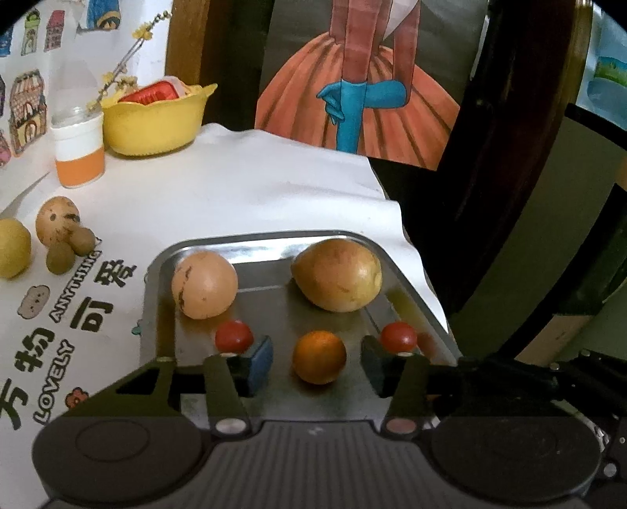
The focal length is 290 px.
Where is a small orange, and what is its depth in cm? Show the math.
Position in the image: (319, 357)
Opposite edges: (319, 330), (319, 385)
Span in the image = 385 - 330 = 55 px
Real span ~ 3.3 cm
Depth = focal length * real span / span in the image = 290 * 3.3 / 55 = 17.4 cm
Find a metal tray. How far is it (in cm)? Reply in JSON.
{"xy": [156, 297], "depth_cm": 18.3}
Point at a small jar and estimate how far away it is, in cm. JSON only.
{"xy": [78, 156], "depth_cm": 26.8}
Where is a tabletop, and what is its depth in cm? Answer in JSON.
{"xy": [254, 188], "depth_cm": 35.7}
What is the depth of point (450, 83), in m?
0.677
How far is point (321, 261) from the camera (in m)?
0.195
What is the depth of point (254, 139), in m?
0.500
